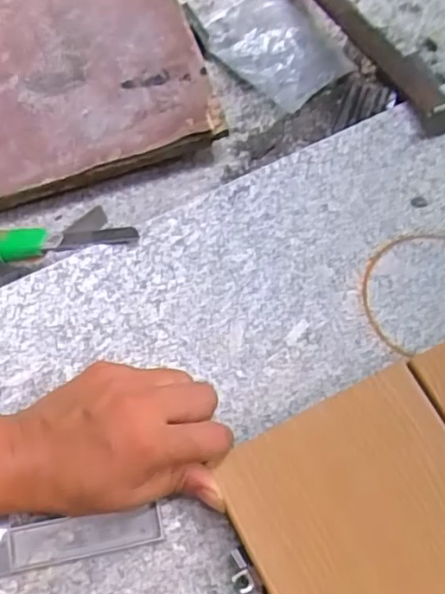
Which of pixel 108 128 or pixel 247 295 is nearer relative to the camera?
pixel 247 295

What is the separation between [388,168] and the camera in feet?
1.575

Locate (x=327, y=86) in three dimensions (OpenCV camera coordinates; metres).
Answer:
(0.099, -0.198, 0.585)

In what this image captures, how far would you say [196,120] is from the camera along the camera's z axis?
1.730 ft

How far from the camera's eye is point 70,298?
1.425 ft

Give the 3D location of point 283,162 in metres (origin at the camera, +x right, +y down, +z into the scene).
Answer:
(0.048, -0.105, 0.480)

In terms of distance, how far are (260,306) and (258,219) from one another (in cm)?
7.1

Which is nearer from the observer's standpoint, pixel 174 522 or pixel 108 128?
pixel 174 522

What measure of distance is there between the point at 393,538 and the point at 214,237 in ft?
0.779

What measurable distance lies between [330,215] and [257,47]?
0.237m

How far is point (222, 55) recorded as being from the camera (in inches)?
23.74

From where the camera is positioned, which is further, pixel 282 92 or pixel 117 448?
pixel 282 92

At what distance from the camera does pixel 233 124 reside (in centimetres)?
57.7

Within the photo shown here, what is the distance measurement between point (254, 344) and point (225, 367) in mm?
27

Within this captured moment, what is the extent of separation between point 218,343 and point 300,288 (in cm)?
7.3

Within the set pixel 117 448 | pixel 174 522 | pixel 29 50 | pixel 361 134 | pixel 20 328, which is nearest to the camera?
pixel 117 448

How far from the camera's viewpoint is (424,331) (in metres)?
0.431

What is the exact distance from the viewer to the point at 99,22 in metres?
0.577

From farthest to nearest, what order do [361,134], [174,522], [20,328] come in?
[361,134], [20,328], [174,522]

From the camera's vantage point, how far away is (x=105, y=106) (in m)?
0.533

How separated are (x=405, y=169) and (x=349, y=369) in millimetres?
168

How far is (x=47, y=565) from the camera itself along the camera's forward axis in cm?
36.5

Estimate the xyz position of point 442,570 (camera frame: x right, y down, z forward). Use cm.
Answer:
(12.7, 15.7, 34.8)
